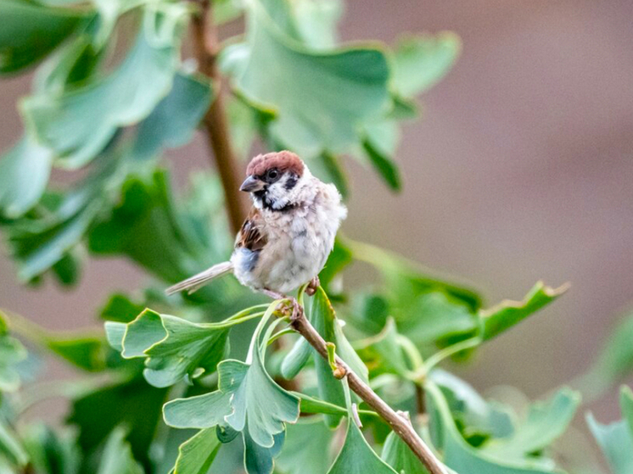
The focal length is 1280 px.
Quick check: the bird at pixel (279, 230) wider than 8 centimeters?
No.
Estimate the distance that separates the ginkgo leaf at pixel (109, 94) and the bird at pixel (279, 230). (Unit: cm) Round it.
13 centimeters.
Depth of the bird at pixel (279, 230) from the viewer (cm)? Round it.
49 centimeters.
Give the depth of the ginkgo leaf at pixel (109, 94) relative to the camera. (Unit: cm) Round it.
57 centimeters.
